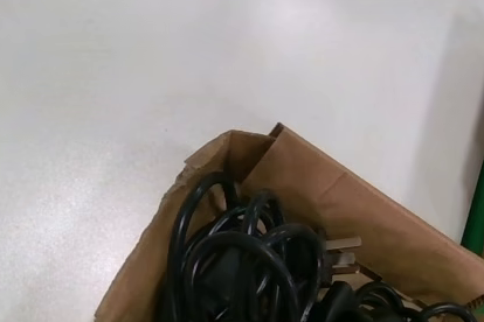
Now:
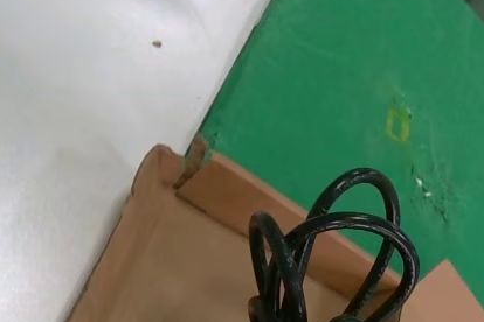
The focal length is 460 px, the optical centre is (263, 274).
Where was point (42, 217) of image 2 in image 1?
[454, 59]
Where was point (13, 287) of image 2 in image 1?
[447, 102]
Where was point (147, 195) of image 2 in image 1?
out of view
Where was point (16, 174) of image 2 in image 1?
[436, 30]
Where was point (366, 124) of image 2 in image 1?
out of view
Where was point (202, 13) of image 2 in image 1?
out of view
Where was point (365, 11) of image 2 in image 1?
out of view
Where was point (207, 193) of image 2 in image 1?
out of view
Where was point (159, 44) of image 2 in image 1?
out of view
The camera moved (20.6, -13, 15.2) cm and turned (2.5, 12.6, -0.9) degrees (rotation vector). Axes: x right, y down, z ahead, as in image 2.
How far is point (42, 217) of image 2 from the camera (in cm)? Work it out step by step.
Same point in image 1: (454, 59)
Lens distortion: small
Corrected for the turn = (454, 59) rotated by (-2.5, -12.6, 0.9) degrees = (344, 97)
Shift in x = 344 - 42 = 302 px
Pixels from centre = 344 - 263 = 81 px
Depth = (focal length * move right - pixels from centre * move ahead) / shift = (460 * 20.6 - 81 * 15.2) / 302 = (9476 - 1231.2) / 302 = 8244.8 / 302 = 27.3 cm
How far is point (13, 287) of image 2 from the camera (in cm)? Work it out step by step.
Same point in image 1: (447, 102)
Lens distortion: small
Corrected for the turn = (447, 102) rotated by (-2.5, -12.6, 0.9) degrees = (338, 136)
Shift in x = 338 - 13 = 325 px
Pixels from centre = 338 - 263 = 75 px
Depth = (focal length * move right - pixels from centre * move ahead) / shift = (460 * 20.6 - 75 * 15.2) / 325 = (9476 - 1140) / 325 = 8336 / 325 = 25.6 cm
